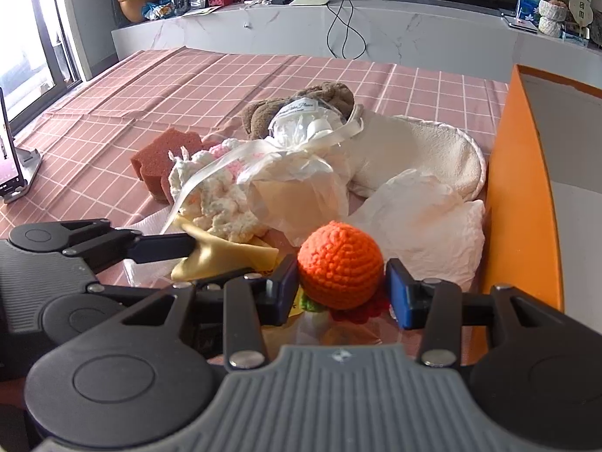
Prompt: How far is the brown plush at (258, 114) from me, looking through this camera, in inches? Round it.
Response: Estimated at 12in.

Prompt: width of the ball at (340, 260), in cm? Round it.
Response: Somewhere near 3cm.

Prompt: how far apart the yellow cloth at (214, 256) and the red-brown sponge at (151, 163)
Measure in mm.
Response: About 151mm, straight-line.

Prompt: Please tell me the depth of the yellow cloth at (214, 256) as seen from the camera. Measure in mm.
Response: Estimated at 191mm.

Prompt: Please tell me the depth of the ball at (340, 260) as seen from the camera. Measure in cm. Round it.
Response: 12cm, roughly.

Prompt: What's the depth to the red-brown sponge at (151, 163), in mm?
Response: Roughly 277mm.

